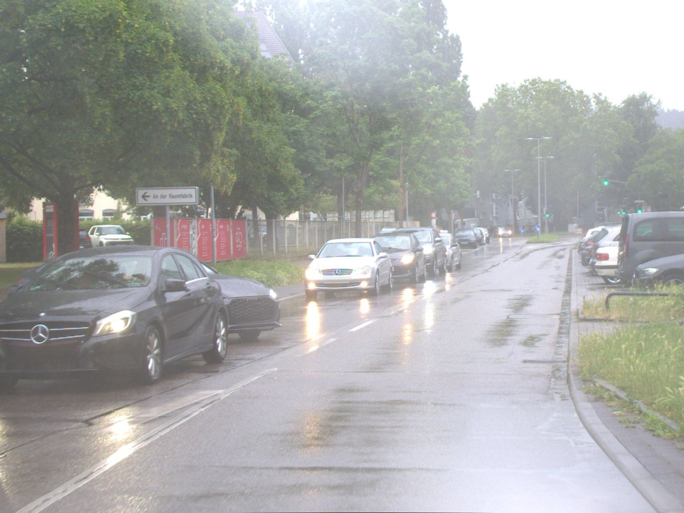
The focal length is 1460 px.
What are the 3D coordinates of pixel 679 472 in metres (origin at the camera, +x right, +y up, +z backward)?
(2.13, -1.35, -9.22)

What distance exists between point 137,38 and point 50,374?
1924cm

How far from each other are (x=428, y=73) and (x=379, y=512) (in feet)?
162

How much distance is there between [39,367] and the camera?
1429 cm

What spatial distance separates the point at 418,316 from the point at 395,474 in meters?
17.6

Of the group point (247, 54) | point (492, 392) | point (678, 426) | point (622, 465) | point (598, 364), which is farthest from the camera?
point (247, 54)

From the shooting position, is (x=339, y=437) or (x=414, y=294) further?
(x=414, y=294)

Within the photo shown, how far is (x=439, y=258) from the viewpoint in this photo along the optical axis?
47.9 metres

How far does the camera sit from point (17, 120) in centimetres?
3125

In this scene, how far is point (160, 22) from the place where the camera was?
36133 mm

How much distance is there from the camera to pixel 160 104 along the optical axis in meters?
34.0

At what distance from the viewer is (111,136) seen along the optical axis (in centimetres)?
3280

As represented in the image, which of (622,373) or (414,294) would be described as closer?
(622,373)

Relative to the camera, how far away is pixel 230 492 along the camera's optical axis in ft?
28.5

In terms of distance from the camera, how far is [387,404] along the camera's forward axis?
526 inches

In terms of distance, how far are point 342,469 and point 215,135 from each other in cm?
2731

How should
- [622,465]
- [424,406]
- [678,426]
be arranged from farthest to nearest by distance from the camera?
[424,406] → [678,426] → [622,465]

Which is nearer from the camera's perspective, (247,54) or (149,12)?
(149,12)

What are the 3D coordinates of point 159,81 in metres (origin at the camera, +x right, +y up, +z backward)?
(-4.22, 4.04, -33.92)

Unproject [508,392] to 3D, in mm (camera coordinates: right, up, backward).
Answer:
(1628, -1312, -14265)

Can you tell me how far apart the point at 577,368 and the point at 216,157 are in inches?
918

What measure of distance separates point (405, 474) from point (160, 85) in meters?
25.4

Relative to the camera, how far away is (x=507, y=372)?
1644 centimetres
